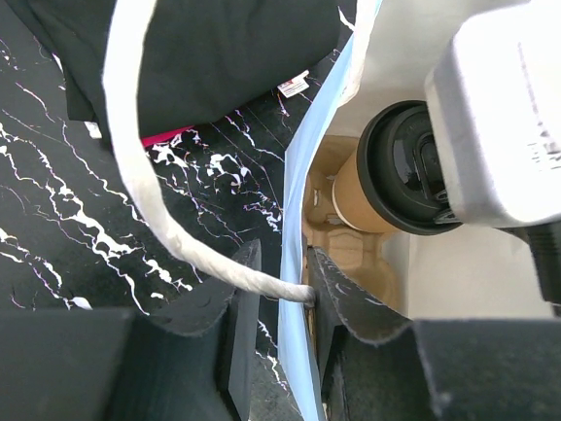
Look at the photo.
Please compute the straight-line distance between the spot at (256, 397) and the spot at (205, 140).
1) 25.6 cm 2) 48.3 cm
1
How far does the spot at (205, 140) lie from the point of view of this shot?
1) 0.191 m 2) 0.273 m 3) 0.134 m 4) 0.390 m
4
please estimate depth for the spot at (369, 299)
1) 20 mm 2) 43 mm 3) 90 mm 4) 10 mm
3
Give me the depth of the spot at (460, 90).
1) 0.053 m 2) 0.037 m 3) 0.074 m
3
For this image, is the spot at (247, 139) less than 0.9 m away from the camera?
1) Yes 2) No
1
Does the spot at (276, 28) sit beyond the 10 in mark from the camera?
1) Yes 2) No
1
